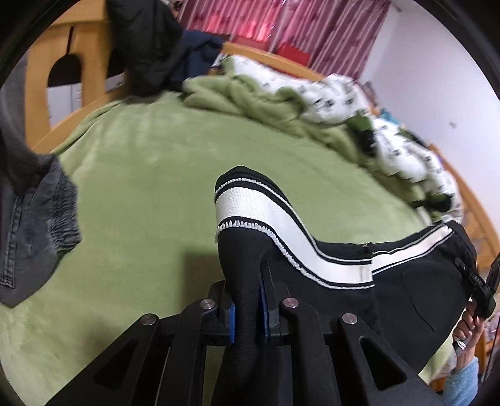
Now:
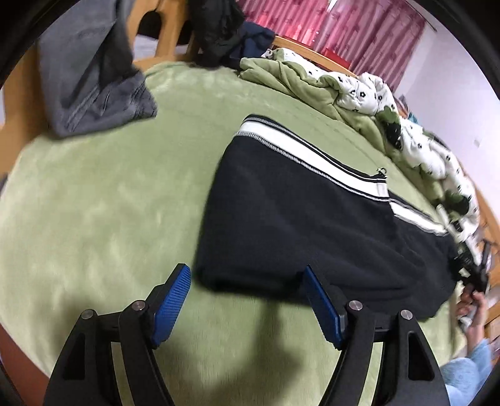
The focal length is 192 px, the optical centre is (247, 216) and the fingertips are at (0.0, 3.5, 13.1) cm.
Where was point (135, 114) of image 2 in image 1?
[58, 252]
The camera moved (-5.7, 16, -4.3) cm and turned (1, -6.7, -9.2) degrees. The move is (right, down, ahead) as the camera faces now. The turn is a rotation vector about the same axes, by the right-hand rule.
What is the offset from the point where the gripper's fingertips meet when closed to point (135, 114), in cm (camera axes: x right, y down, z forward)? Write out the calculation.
Match in image 1: (58, 252)
Lens distortion: too large to triangulate
Depth ≈ 21.8 cm
Right of the camera ≈ -16.5 cm
Down from the camera ≈ -15.1 cm
Offset = (right, down, depth) − fingertips = (-16.5, -15.1, 21.8) − (0.0, 3.5, 13.1) = (-16.5, -18.6, 8.7) cm
Is that point where the fingertips would close? no
